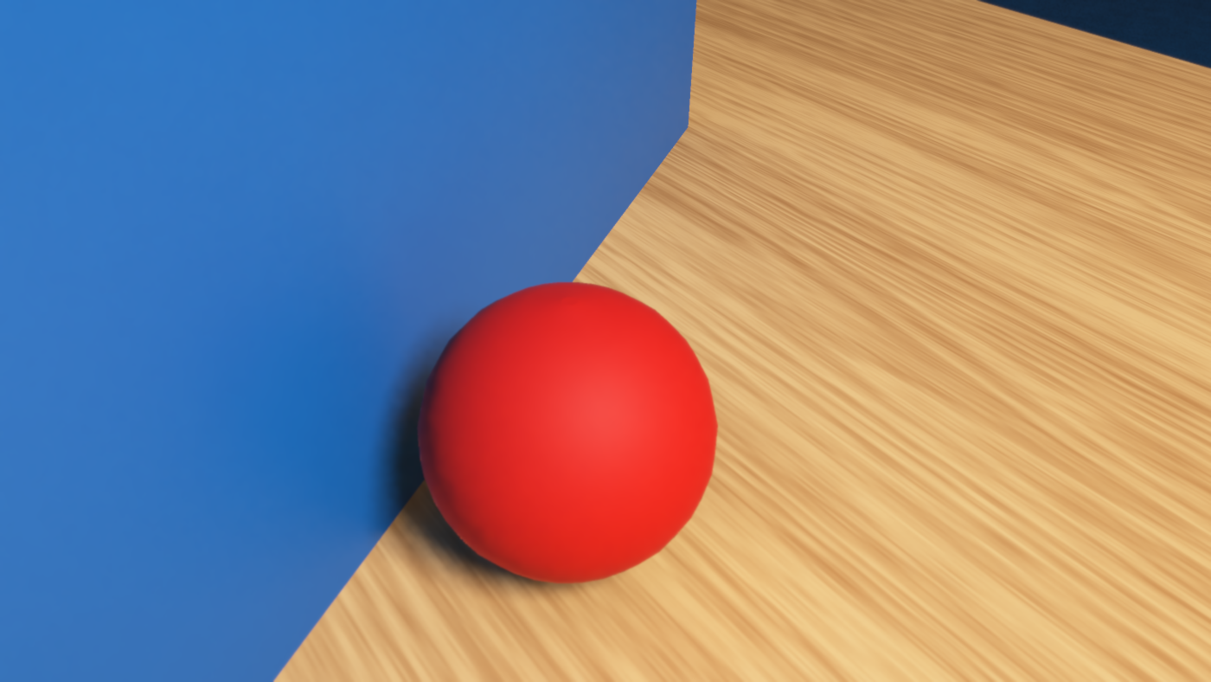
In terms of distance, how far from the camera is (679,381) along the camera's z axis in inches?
6.68

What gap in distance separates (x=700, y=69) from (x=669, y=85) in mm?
96

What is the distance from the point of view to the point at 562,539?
165 millimetres

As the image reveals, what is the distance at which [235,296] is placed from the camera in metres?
0.141

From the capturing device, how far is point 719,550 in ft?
0.646

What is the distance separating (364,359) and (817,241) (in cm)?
16.1

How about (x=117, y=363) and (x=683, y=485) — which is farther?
(x=683, y=485)

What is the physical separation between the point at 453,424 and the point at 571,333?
0.073 feet

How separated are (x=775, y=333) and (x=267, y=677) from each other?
0.461ft

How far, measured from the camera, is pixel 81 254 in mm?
114

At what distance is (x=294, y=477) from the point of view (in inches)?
6.45

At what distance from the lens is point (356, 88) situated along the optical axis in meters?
0.161

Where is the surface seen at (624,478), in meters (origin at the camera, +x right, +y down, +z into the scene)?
(0.003, 0.020, 0.162)

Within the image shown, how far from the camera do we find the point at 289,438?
0.526 ft

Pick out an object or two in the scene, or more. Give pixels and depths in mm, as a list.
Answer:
- ball (567, 432): 160 mm

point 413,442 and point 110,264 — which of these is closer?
point 110,264

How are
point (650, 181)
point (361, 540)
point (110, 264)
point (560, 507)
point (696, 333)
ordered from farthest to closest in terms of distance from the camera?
point (650, 181) → point (696, 333) → point (361, 540) → point (560, 507) → point (110, 264)

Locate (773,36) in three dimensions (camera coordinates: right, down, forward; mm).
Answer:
(71, -129, 471)
